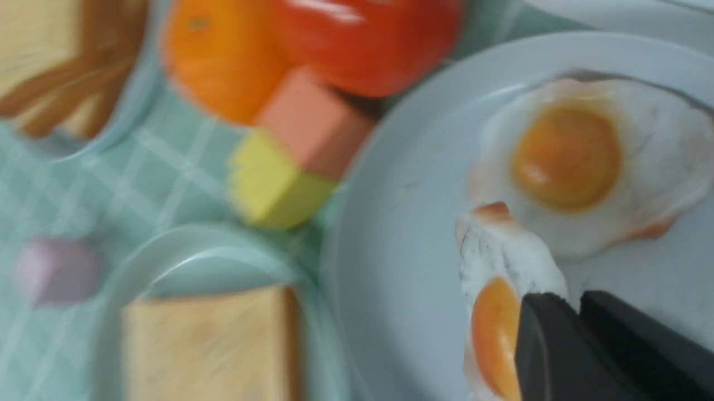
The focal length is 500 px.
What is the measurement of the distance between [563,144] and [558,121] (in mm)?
11

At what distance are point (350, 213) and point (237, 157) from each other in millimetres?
71

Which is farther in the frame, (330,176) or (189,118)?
(189,118)

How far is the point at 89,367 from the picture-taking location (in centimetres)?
33.6

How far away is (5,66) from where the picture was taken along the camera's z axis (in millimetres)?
325

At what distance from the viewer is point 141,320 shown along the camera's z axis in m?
0.318

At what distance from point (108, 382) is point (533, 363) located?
31.9 centimetres

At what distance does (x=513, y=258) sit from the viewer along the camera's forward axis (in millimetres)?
124

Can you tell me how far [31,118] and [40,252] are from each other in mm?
95

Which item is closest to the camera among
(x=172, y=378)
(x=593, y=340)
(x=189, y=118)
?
(x=593, y=340)

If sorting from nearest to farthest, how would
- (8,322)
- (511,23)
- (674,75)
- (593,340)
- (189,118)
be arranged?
(593,340)
(674,75)
(511,23)
(189,118)
(8,322)

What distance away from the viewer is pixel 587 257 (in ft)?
0.678

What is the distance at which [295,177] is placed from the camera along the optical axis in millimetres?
254

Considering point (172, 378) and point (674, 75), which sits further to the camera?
point (172, 378)

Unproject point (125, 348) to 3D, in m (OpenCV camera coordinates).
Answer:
(-0.158, 0.090, 0.330)

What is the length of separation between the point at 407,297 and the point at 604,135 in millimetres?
115

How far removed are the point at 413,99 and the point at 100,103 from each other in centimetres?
24.3

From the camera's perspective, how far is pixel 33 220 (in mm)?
438

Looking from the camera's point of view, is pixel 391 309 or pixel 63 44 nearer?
pixel 391 309

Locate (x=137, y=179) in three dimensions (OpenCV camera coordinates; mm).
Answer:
(-169, -22, 373)

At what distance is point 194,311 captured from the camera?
0.970 ft

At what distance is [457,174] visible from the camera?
9.51 inches

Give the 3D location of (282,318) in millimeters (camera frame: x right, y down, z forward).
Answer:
(-44, 57, 264)
